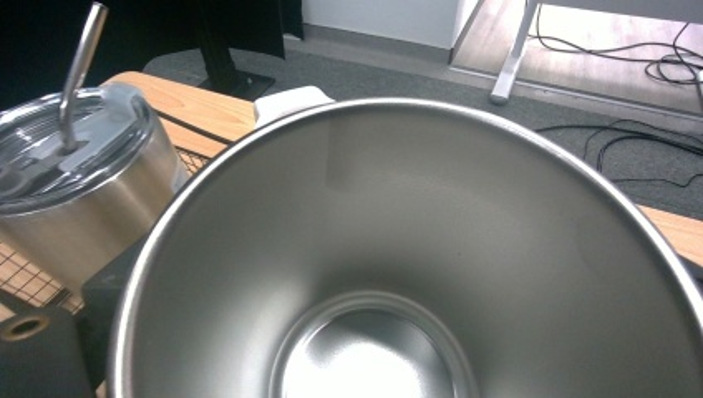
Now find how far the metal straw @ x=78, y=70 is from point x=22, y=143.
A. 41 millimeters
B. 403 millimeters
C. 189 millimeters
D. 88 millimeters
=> A
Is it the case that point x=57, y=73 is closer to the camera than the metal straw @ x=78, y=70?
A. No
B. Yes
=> A
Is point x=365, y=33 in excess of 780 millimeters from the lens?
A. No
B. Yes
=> B
